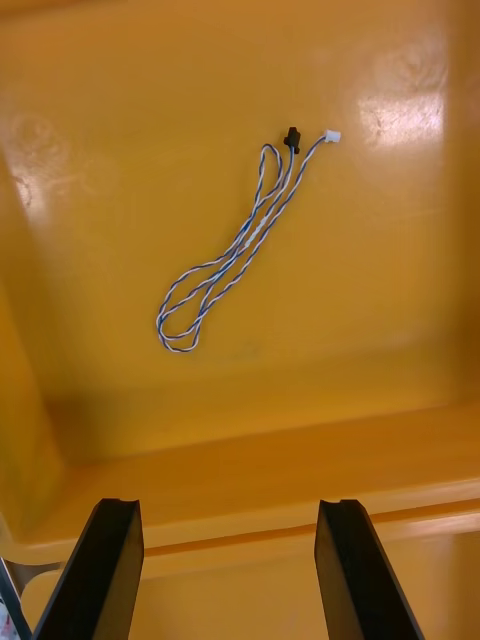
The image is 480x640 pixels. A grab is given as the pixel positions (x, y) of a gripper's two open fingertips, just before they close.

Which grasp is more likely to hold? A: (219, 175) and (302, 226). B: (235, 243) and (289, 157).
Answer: A

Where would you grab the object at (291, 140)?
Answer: [[235, 180], [296, 207]]

